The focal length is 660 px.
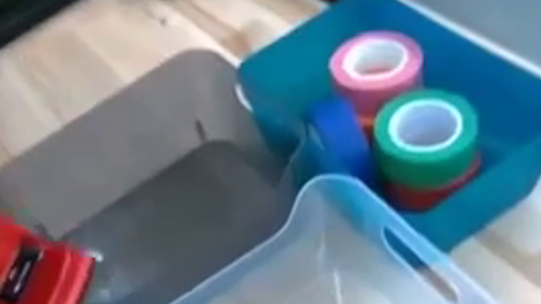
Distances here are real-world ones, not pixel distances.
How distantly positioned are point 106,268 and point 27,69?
11.06 inches

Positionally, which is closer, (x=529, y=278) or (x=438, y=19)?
(x=529, y=278)

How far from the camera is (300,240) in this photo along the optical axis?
16.60 inches

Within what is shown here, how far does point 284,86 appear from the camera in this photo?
1.647 ft

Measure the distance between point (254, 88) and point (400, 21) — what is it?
121mm

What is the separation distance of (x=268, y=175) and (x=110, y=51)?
0.24 m

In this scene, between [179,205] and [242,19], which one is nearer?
[179,205]

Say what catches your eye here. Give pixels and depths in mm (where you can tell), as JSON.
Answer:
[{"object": "grey bin", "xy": [120, 201], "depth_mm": 502}, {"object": "blue bin", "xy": [525, 112], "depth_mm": 430}, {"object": "clear bin", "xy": [404, 302]}]

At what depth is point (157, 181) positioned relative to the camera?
1.671 ft

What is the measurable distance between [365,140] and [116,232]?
19.3cm

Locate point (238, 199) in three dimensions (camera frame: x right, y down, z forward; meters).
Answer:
(-0.025, 0.035, 0.481)

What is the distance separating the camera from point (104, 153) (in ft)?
1.55

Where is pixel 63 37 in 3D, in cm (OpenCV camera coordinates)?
(-21.4, -11.9, 67.0)

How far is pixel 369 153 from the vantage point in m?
0.43

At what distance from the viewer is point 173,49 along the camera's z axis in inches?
24.34

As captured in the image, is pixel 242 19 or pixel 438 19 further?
pixel 242 19

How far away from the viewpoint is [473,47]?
1.469ft

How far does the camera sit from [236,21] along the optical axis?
629mm
